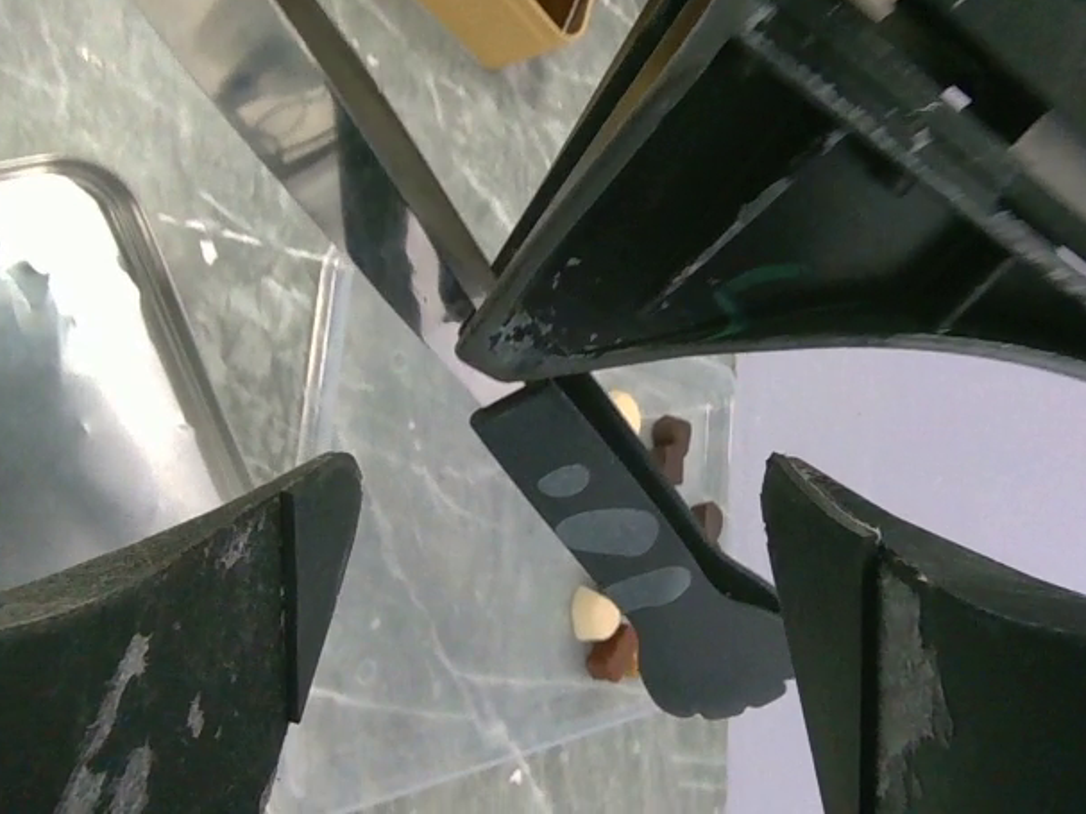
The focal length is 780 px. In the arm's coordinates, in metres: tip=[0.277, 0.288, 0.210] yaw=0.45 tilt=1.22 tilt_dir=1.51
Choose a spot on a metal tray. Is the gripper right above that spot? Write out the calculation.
Metal tray: pixel (24, 437)
Where the gripper would land: (115, 464)
Offset right in the image ≈ -0.028 m
Offset up in the image ≈ 0.009 m
Image right, in the arm's axes = (cos(yaw), sin(yaw)) = (cos(0.45), sin(0.45)) = (0.900, 0.435)
Image up, in the arm's axes = (-sin(yaw), cos(yaw)) = (-0.435, 0.900)
Move = offset right × image right + offset up × image up = -0.028 × (0.900, 0.435) + 0.009 × (-0.435, 0.900) = (-0.029, -0.004) m
Target = tip + move = (0.277, 0.288) + (-0.029, -0.004) = (0.248, 0.284) m
Length of the move = √((-0.029)² + (-0.004)²) = 0.029 m
Lined up (within 0.02 m)? 0.029 ≥ 0.02, so no
